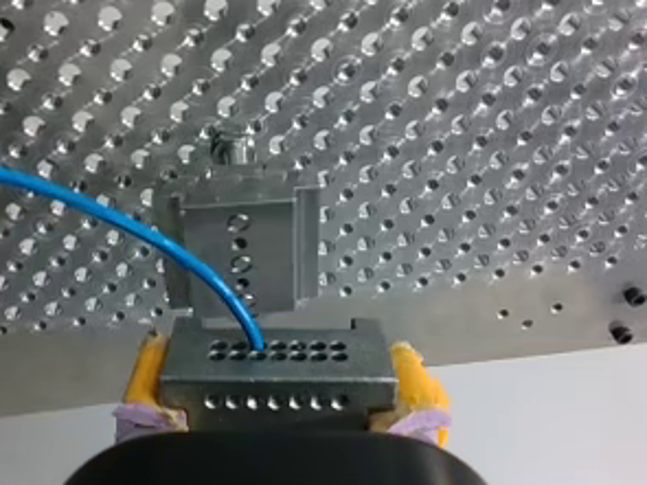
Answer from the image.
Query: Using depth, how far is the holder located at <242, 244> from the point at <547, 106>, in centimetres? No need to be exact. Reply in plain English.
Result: Measured in 3D, the distance from the holder located at <242, 244> to the point at <547, 106> is 19cm.
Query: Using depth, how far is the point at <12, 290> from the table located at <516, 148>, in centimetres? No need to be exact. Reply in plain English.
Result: Measured in 3D, the distance from the point at <12, 290> to the table located at <516, 148> is 25cm.
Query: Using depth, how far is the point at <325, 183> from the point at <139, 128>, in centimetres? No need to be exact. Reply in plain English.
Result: Measured in 3D, the distance from the point at <325, 183> to the point at <139, 128> is 9cm.
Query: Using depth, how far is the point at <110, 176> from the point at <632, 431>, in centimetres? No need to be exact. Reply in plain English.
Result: Measured in 3D, the distance from the point at <110, 176> to the point at <632, 431> is 39cm.
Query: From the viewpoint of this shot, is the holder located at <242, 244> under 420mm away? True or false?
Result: true
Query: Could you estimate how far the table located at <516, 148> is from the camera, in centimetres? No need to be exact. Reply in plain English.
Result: In camera coordinates, the table located at <516, 148> has a depth of 32cm.
